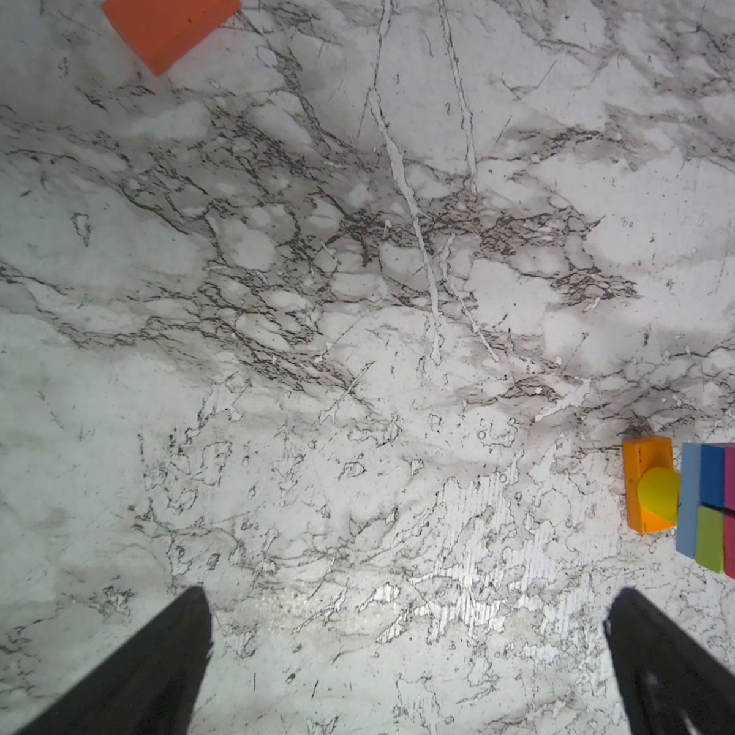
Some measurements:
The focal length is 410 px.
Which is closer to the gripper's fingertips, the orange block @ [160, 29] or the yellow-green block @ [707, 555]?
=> the yellow-green block
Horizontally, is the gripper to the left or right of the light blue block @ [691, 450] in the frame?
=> left
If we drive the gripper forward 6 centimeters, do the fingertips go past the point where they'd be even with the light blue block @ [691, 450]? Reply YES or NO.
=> NO
